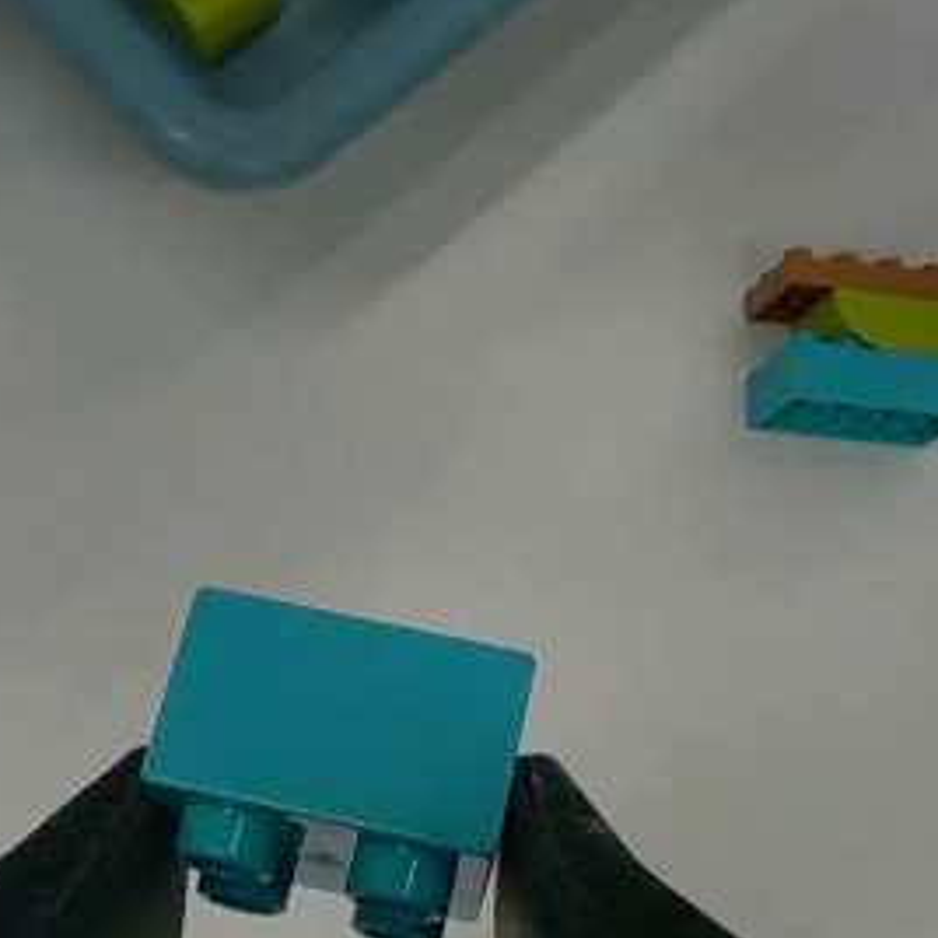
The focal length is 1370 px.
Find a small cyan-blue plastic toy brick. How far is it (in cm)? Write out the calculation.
Pixel: (334, 750)
Endpoints: (154, 734), (503, 808)
Span in the image = √((503 - 154)² + (808 - 734)²) = 357 px
True span ≈ 3.1 cm
Distance = focal length × true span / span in the image = 1370 × 3.1 / 357 = 11.9 cm
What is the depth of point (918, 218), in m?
0.47
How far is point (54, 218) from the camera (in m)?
0.41
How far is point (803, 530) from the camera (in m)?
0.44
